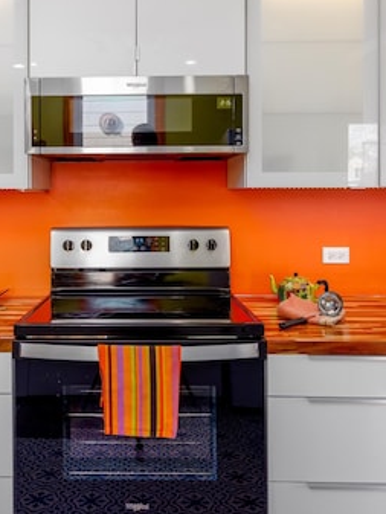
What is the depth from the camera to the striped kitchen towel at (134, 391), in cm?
185.8
